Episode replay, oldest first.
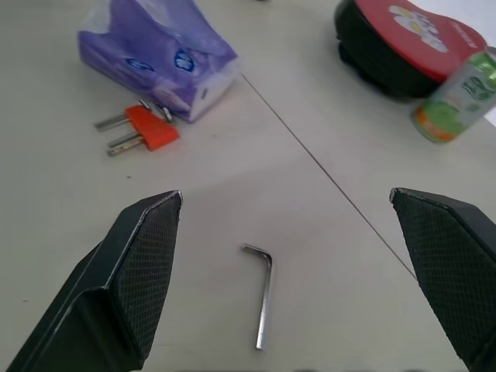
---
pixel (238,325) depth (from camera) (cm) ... 19.3
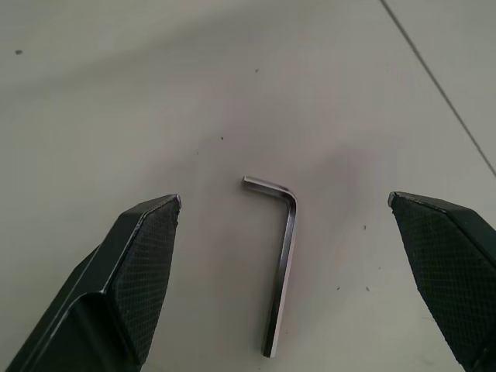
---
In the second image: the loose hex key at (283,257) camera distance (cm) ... 12.5
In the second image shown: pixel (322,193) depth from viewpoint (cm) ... 13.5
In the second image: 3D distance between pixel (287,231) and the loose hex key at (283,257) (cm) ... 1.0
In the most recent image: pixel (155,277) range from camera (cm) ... 7.7
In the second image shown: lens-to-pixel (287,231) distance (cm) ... 12.8
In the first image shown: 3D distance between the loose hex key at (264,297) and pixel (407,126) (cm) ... 34.1
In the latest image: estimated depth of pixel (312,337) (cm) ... 12.0
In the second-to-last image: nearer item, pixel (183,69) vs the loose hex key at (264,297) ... loose hex key at (264,297)
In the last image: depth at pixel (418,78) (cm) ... 17.2
